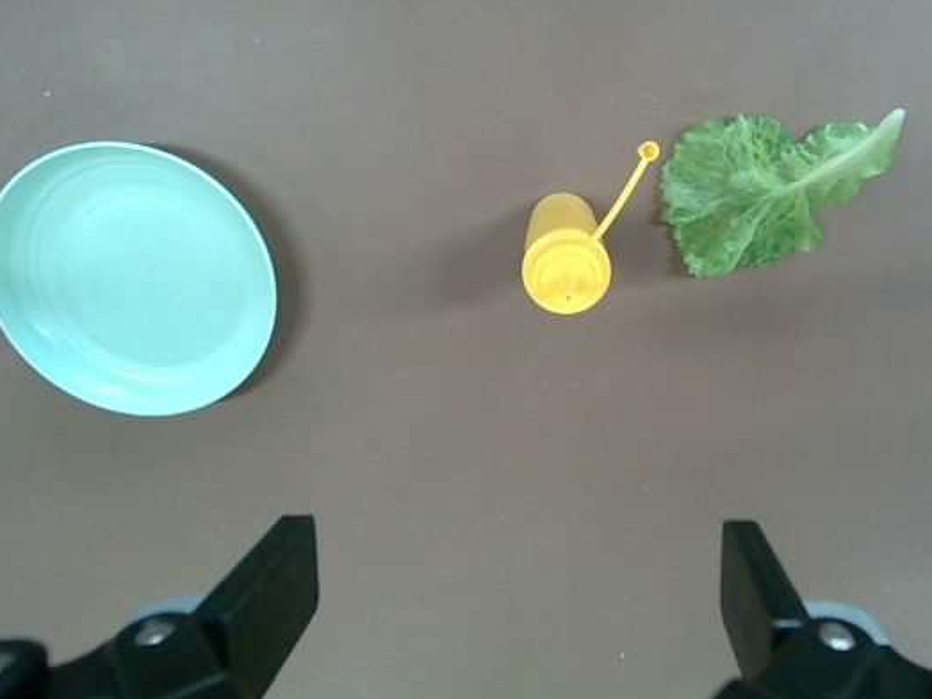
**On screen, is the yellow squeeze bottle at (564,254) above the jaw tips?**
Yes.

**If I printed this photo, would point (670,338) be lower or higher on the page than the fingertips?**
Higher.

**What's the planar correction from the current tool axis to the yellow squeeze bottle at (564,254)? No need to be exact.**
Right: 1cm, then up: 5cm.

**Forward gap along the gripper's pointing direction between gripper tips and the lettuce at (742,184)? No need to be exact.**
33cm.

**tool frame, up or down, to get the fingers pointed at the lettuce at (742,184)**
Up.

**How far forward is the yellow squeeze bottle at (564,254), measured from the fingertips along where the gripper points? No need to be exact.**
20cm.

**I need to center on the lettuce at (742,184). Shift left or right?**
Right.

